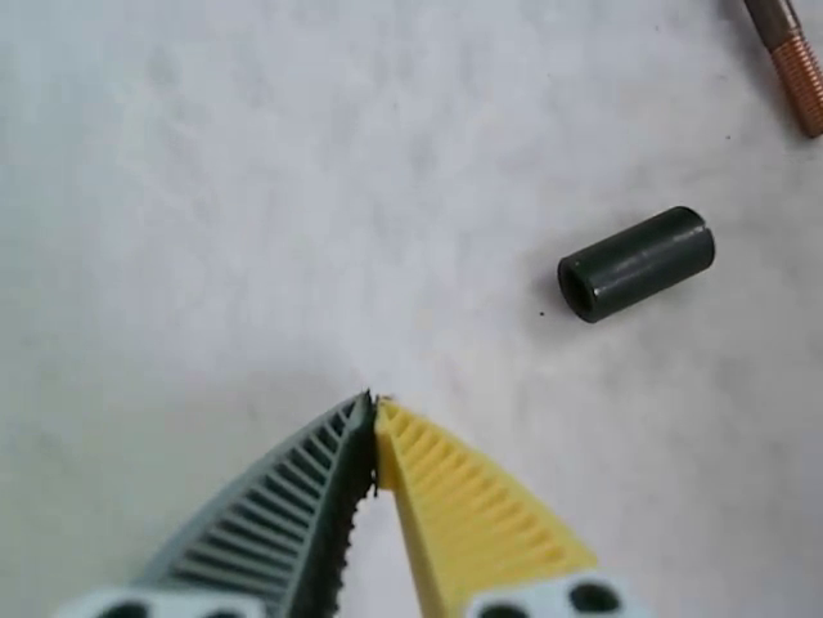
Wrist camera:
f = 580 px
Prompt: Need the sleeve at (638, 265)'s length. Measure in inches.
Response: 1.6 in

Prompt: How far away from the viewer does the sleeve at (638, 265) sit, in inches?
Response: 5.7 in

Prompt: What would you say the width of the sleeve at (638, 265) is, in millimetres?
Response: 18 mm

